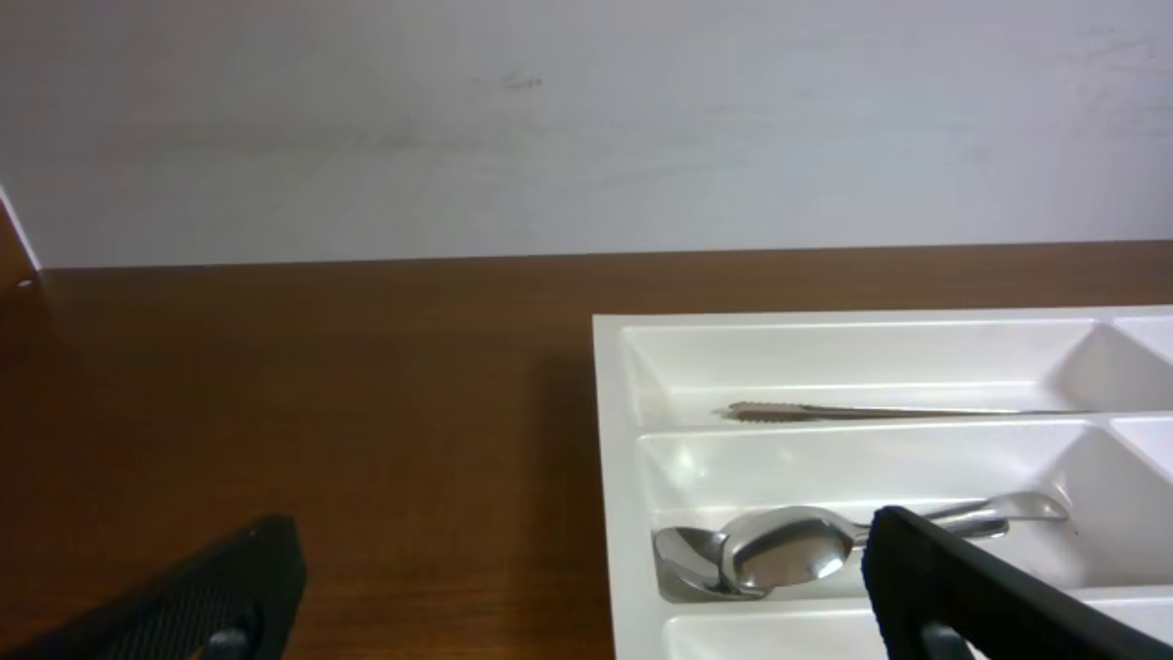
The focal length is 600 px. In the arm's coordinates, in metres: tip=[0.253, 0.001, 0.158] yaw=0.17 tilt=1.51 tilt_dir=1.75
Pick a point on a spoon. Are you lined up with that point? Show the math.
Spoon: at (789, 547)
Where the gripper would land if lowered straight down: below the image
Gap right in the image: about 0.097 m
Gap up in the image: about 0.136 m
Image right, in the arm's axes = (cos(yaw), sin(yaw)) = (cos(0.17), sin(0.17)) = (0.986, 0.169)
Image up, in the arm's axes = (-sin(yaw), cos(yaw)) = (-0.169, 0.986)
Move = gap right * image right + gap up * image up = 0.097 * (0.986, 0.169) + 0.136 * (-0.169, 0.986) = (0.073, 0.150) m
New position = tip + move = (0.253, 0.001) + (0.073, 0.150) = (0.326, 0.151) m
Length of the move = sqrt(0.073^2 + 0.150^2) = 0.167 m
Lined up (within 0.02 m)? 0.167 >= 0.02, so no
